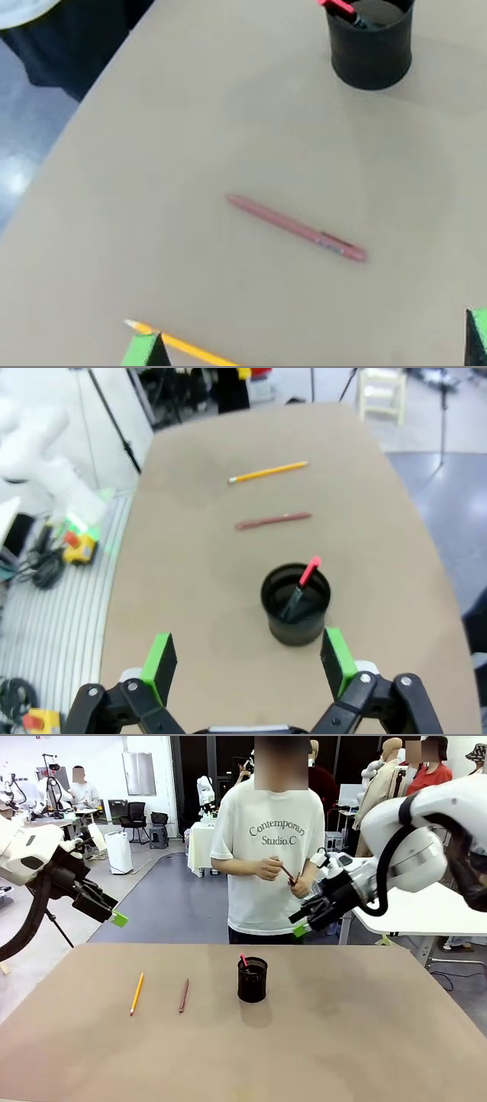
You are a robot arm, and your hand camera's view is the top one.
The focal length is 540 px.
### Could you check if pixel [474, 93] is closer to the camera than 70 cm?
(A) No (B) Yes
(B)

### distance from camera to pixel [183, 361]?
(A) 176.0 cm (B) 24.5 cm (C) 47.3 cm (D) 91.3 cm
(C)

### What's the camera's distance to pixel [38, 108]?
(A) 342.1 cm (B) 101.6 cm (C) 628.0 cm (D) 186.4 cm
(D)

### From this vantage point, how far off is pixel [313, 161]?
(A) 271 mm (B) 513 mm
(B)

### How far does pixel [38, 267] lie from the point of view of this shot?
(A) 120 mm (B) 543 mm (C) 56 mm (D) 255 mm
(B)

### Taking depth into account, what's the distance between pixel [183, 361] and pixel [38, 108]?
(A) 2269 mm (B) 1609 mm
(B)

